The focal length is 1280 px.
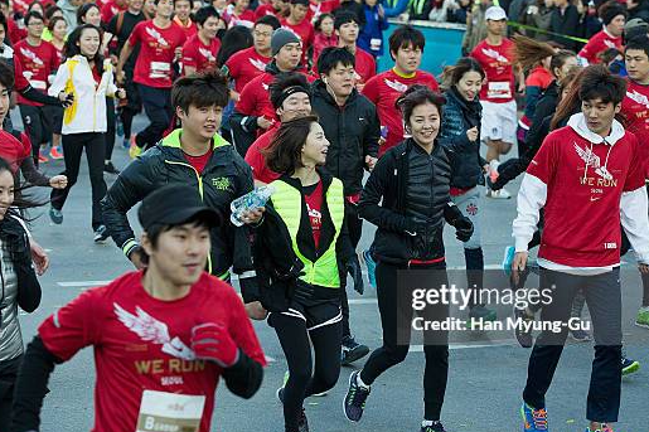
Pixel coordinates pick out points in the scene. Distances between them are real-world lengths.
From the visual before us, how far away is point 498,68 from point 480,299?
5.37 metres

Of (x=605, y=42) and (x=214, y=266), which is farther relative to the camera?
(x=605, y=42)

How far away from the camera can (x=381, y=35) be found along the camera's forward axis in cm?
2195

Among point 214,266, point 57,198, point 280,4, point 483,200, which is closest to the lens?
point 214,266

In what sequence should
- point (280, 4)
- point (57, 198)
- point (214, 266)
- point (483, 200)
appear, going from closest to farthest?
point (214, 266) → point (57, 198) → point (483, 200) → point (280, 4)

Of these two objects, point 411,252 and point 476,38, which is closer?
point 411,252

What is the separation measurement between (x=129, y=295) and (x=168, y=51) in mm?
11643

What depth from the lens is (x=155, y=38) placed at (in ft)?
51.0

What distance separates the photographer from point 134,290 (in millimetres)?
4208

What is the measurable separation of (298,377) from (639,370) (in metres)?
3.00

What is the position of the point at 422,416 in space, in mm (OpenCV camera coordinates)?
(570, 1162, 7439)

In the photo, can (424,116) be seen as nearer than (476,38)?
Yes

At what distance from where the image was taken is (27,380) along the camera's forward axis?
422cm

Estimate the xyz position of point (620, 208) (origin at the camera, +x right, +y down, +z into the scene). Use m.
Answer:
(1.64, -0.04, 7.11)

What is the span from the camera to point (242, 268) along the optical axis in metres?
6.34

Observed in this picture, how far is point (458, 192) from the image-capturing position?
9.20 meters

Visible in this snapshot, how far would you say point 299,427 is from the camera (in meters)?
6.79

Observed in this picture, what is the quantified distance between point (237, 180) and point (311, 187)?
0.39m

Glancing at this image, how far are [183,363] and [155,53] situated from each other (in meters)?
11.6

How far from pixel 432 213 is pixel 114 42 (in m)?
12.5

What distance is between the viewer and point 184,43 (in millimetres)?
15764

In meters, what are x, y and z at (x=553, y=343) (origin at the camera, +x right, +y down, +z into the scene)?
(1.23, 0.68, 6.88)

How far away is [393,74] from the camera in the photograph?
32.9 feet
